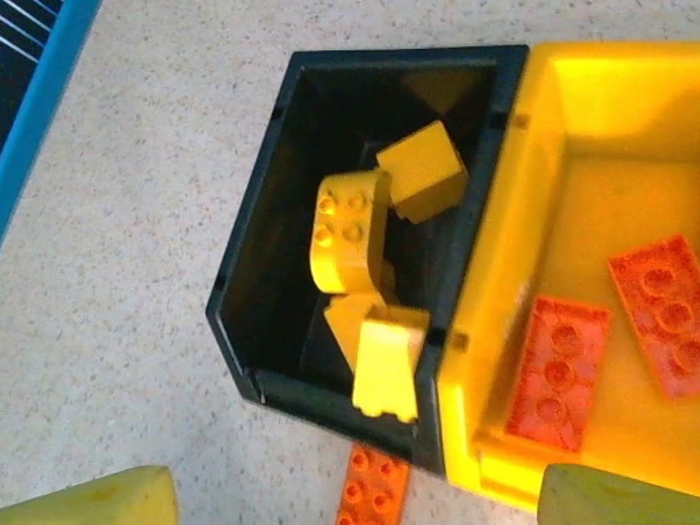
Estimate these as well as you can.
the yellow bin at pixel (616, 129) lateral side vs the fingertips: Right.
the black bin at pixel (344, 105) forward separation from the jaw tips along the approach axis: 23 cm.
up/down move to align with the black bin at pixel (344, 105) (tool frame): Up by 4 cm.
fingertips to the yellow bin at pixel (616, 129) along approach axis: 17 cm.
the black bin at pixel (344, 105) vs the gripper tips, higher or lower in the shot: Higher.
